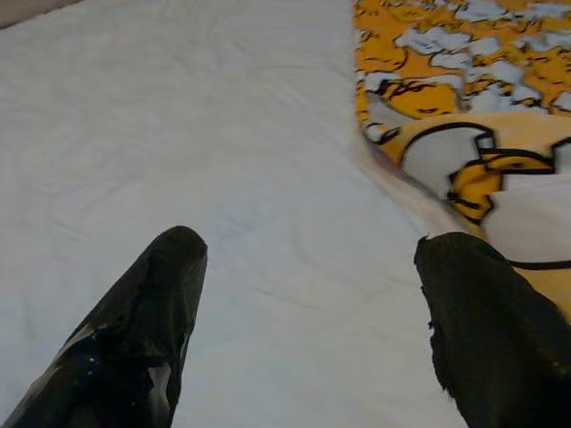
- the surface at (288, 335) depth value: 28.7 cm.
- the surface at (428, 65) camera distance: 65.3 cm.
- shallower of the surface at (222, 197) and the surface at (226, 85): The surface at (222, 197).
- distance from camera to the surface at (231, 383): 26.1 cm.
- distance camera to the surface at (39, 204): 38.9 cm.
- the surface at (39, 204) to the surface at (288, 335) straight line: 28.3 cm.
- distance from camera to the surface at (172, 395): 7.1 cm.
